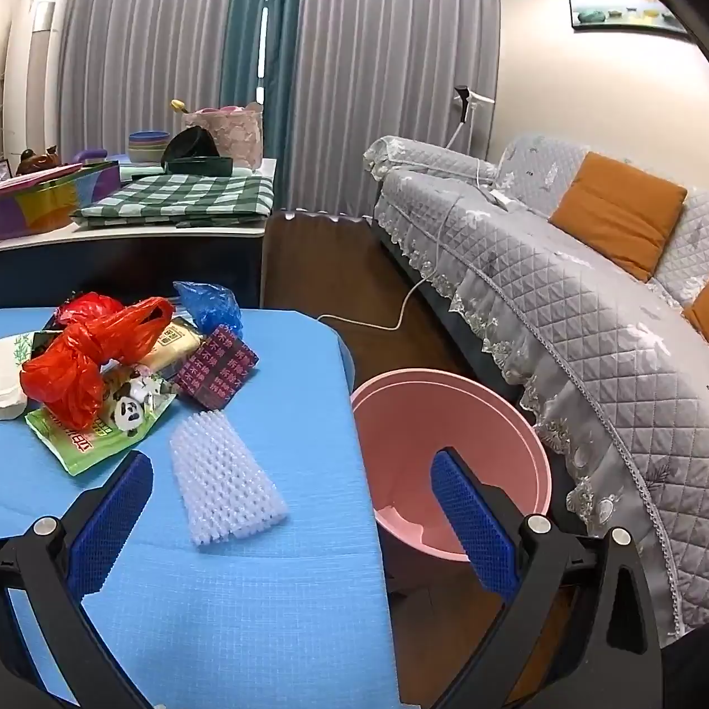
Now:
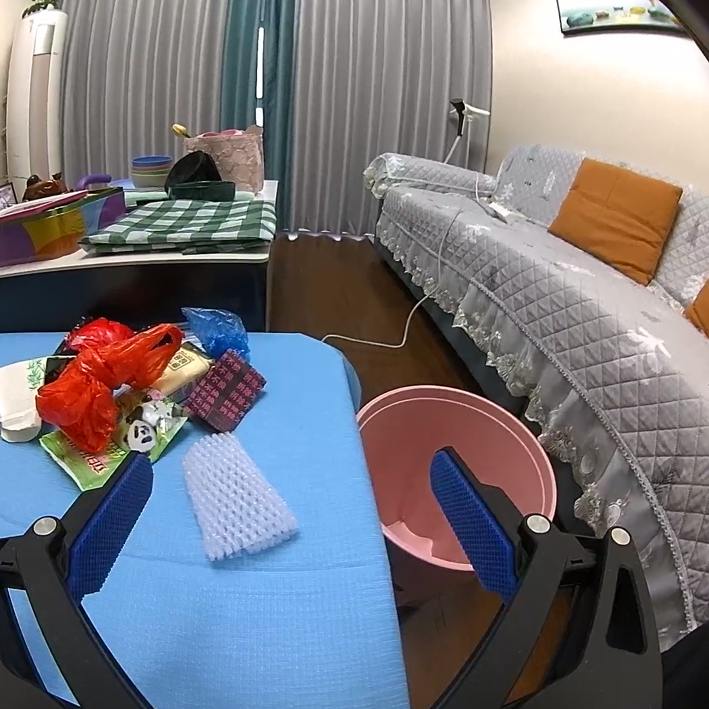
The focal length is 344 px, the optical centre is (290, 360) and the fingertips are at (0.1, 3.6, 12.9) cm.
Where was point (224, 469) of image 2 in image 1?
[212, 449]
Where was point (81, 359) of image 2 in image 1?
[68, 333]
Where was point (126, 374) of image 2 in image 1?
[114, 349]
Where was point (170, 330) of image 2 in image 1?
[160, 303]
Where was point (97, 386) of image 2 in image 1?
[83, 361]
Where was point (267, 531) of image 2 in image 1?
[256, 515]
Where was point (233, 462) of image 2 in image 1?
[222, 442]
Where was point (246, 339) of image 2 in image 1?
[238, 315]
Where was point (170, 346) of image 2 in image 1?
[160, 321]
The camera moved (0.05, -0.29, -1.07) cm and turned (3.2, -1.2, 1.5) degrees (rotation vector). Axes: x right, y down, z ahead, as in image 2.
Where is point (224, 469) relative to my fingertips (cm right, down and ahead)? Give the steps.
In image 1: (212, 449)
Lens distortion: small
Corrected for the turn = (212, 449) rotated by (-3.2, 1.2, -1.5) degrees = (221, 471)
Disparity in x = 221 - 224 = -3 px, too small to triangulate
Depth ≈ 22.6 cm
Right of the camera ≈ -4.5 cm
Down from the camera ≈ 7.5 cm
Offset = (right, down, depth) - fingertips = (-4.5, 7.5, 22.6) - (0.1, 3.6, 12.9) = (-4.6, 3.9, 9.7) cm
Is that point where the fingertips would close? no
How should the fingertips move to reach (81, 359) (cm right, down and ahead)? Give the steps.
In image 1: (68, 333)
Lens distortion: too large to triangulate
Depth ≈ 25.3 cm
Right of the camera ≈ -17.7 cm
Down from the camera ≈ -0.1 cm
Offset = (right, down, depth) - fingertips = (-17.7, -0.1, 25.3) - (0.1, 3.6, 12.9) = (-17.8, -3.7, 12.4) cm
Is that point where the fingertips would close? no
